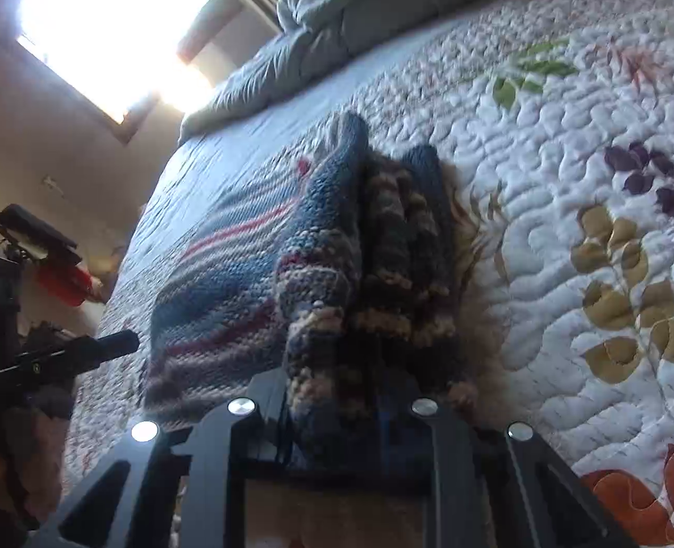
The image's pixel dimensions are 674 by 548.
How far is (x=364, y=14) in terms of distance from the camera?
441mm

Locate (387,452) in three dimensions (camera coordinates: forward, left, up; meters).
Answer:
(0.073, -0.013, -0.047)

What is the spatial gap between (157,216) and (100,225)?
205.6 centimetres

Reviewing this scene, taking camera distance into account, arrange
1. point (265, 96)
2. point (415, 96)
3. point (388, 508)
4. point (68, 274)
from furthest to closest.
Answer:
1. point (68, 274)
2. point (265, 96)
3. point (415, 96)
4. point (388, 508)

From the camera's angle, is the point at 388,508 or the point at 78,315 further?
the point at 78,315

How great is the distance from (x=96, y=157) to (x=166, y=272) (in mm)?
2204

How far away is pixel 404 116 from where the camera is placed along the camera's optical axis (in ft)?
0.95

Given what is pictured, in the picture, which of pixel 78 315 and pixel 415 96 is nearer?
pixel 415 96

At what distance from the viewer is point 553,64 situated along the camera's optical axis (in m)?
0.18

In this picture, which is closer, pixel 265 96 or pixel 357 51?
pixel 357 51

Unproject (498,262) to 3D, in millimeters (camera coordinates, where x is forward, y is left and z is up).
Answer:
(157, -88, 6)

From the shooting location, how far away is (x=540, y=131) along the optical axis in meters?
0.17

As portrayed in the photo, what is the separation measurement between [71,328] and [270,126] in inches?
91.66

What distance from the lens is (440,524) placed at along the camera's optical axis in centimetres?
4.6

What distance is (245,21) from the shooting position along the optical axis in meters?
1.32

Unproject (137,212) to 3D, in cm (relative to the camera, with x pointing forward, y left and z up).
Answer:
(236.3, 174.6, 53.5)

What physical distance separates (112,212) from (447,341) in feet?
10.01

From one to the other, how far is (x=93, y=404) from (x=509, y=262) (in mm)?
820

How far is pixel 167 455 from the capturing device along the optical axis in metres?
0.06

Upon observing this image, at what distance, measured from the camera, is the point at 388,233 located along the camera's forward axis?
14.6 centimetres

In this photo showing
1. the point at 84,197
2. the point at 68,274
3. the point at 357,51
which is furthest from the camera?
the point at 84,197

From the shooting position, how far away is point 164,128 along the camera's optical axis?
6.044 feet

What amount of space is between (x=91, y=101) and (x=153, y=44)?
674mm
